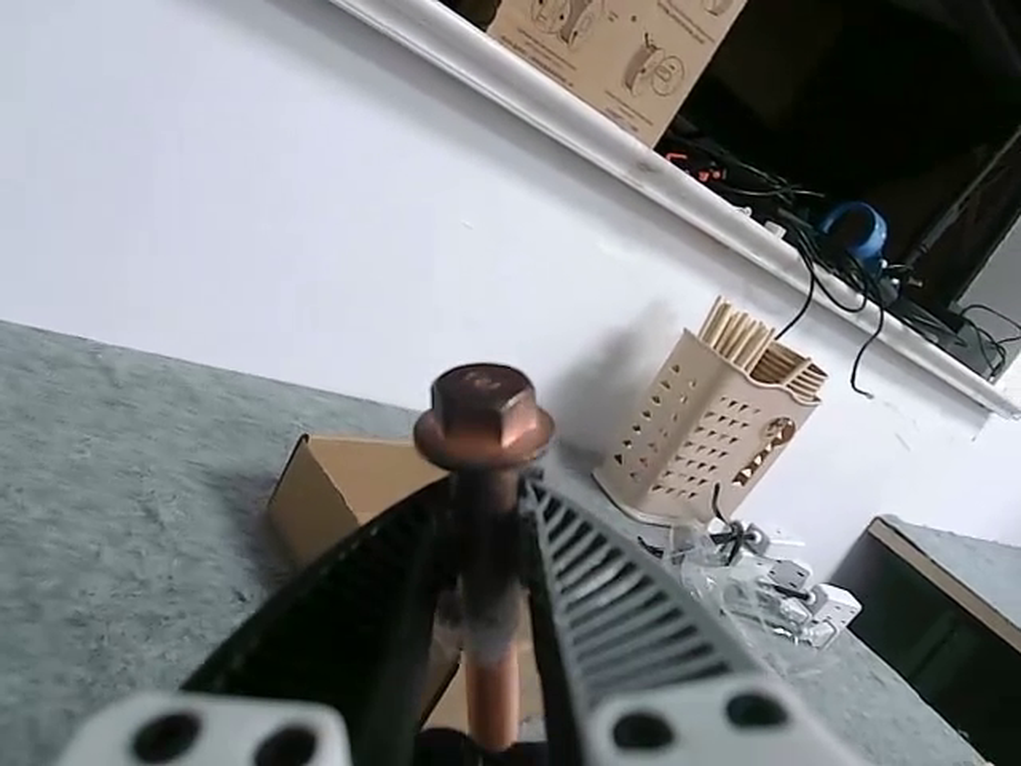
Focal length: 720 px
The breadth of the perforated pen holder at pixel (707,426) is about 13.8 cm.
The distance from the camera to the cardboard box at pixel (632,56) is 55.1 cm.
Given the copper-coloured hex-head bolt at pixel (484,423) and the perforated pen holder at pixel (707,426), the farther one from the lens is the perforated pen holder.
